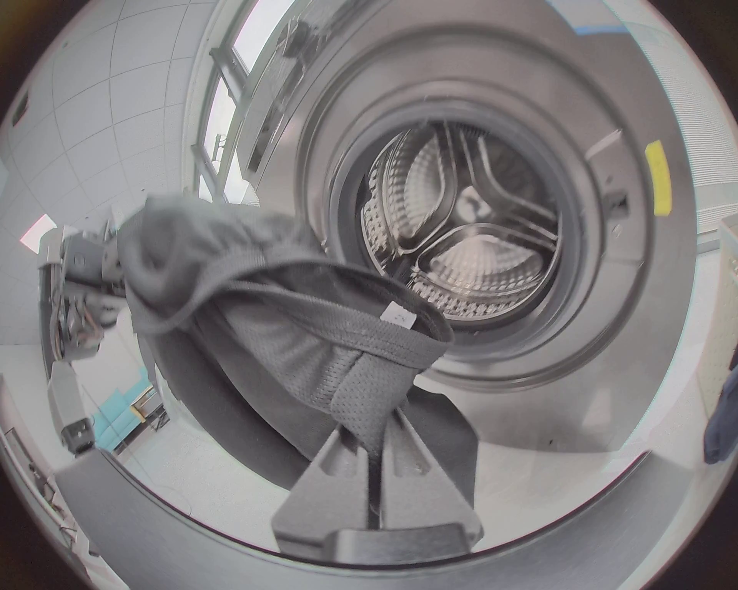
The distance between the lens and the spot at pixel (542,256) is 36.6 centimetres.
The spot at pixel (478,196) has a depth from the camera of 37.5 centimetres.
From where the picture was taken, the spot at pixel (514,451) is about 29.5 centimetres away.
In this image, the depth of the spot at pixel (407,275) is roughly 57.2 centimetres.
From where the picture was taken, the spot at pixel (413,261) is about 59.0 centimetres away.
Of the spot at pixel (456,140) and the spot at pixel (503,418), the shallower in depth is the spot at pixel (503,418).
